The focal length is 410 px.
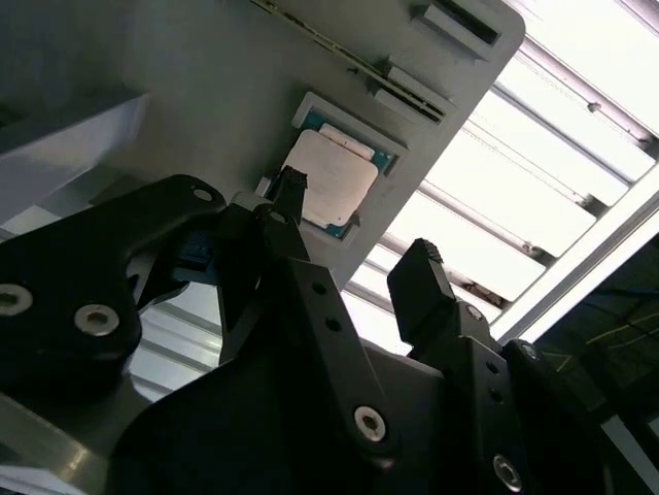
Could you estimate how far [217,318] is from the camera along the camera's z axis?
10.89 inches

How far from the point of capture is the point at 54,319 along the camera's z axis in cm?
6.1

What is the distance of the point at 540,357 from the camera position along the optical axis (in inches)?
4.46

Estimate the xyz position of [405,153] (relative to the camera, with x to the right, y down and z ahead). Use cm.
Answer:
(3.7, -4.4, 19.8)

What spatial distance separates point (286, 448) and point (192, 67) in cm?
18.2

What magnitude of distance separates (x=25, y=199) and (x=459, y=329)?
0.142 metres

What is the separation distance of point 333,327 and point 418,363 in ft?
0.087

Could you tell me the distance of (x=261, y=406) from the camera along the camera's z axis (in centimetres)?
6.9

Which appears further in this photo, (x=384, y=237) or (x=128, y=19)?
(x=384, y=237)

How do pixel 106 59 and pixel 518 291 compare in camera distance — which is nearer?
pixel 106 59

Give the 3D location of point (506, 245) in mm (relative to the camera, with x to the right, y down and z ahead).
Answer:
(107, 1, 244)

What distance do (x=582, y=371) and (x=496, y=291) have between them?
141.0cm

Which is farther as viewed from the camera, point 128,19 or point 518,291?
point 518,291

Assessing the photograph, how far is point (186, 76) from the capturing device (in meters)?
0.194

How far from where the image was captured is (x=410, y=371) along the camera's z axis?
0.295ft

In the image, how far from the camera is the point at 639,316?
49.20 inches

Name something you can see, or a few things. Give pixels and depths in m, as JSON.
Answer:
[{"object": "cpu", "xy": [331, 180], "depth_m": 0.203}]

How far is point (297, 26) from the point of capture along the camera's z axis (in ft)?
0.587
